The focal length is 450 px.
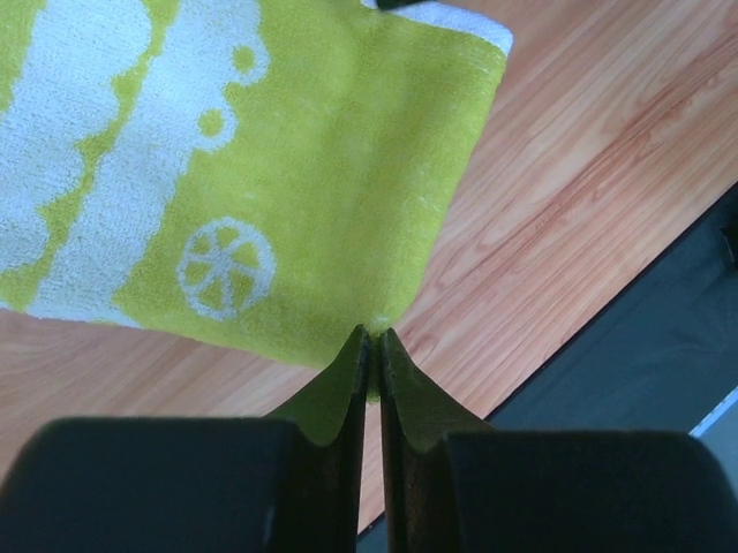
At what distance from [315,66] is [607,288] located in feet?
0.57

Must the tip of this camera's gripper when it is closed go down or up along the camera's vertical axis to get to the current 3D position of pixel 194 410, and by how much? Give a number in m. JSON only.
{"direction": "down", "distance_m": 0.030}

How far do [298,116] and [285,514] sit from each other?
0.425ft

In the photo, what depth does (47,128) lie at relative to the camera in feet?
0.41

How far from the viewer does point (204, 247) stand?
5.55 inches

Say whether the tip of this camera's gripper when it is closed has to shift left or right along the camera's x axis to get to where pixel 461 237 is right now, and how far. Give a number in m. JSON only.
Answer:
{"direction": "right", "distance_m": 0.037}

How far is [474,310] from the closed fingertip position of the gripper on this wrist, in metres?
0.07

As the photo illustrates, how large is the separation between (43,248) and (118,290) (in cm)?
2.3

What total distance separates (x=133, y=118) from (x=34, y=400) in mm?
103

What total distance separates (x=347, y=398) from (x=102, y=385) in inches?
4.61

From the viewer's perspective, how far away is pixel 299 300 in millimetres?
147

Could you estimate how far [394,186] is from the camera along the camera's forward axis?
139 millimetres

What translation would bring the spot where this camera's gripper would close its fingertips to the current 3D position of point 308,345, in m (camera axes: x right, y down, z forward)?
(-0.022, 0.001, 0.001)

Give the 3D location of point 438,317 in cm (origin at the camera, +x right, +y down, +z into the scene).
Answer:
(2.7, 1.6, 19.7)

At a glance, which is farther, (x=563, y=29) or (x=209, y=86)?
(x=563, y=29)

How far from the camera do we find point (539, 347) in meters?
0.22

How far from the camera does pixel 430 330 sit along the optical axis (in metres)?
0.20

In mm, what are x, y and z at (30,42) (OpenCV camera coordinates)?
(-94, -64, 121)

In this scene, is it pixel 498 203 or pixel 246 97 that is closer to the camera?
pixel 246 97

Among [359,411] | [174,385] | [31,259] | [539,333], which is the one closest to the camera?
[359,411]

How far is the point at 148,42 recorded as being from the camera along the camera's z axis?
0.414 ft

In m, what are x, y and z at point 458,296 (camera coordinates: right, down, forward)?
(0.036, 0.007, 0.197)

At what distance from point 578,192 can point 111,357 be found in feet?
0.66

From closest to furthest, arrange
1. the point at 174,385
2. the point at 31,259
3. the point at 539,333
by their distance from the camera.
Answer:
the point at 31,259
the point at 174,385
the point at 539,333

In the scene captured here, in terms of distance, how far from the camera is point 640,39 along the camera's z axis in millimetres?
189

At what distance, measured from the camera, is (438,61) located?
0.14m

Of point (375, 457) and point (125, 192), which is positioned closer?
point (125, 192)
